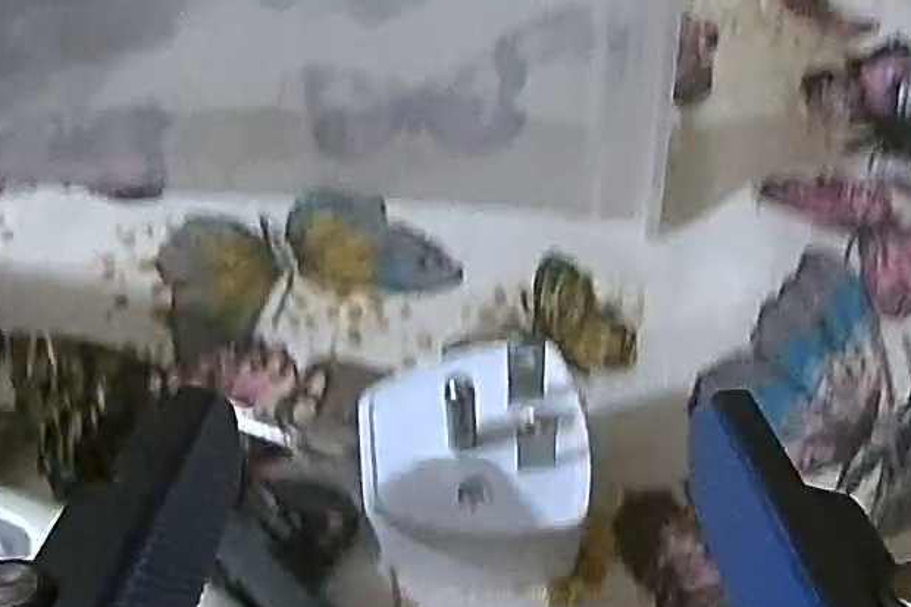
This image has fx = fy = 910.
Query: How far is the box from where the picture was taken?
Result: 0.21 meters.
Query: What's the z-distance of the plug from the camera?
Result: 0.14 meters.
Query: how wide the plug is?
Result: 0.04 meters.
